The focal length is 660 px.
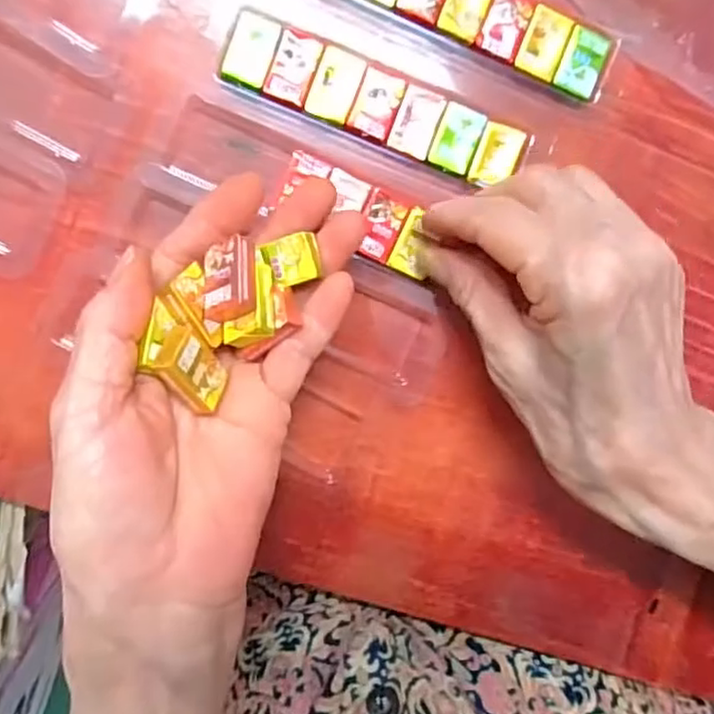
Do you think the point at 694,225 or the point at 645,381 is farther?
the point at 694,225

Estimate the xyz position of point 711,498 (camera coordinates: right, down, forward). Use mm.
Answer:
(115, 46, 219)

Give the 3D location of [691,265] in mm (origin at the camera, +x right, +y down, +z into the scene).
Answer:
(142, -39, 283)

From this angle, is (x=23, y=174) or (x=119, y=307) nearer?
(x=119, y=307)

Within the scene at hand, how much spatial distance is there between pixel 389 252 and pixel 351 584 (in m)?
0.14

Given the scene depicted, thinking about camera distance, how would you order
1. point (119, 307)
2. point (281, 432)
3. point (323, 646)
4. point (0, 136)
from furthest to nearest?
point (323, 646)
point (0, 136)
point (281, 432)
point (119, 307)

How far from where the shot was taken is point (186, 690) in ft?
0.69

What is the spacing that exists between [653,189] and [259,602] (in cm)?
29.7

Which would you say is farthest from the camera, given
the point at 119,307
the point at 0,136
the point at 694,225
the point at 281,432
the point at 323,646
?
the point at 323,646

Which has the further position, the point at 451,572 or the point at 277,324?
the point at 451,572

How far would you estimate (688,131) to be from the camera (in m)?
0.27

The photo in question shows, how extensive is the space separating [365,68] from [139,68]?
86 mm

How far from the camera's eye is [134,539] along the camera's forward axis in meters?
0.19

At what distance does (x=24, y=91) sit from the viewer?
24.7 cm

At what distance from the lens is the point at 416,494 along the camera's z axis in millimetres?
282

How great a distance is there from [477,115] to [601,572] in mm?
200

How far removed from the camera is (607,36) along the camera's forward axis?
0.846 ft

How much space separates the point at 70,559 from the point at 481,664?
219 millimetres

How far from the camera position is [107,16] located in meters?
0.24

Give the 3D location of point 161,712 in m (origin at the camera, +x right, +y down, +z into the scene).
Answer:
(-0.061, 0.110, 0.210)

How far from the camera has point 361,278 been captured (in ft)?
0.86

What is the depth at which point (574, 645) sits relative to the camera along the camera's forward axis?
0.966 feet

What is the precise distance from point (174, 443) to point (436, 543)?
0.13m
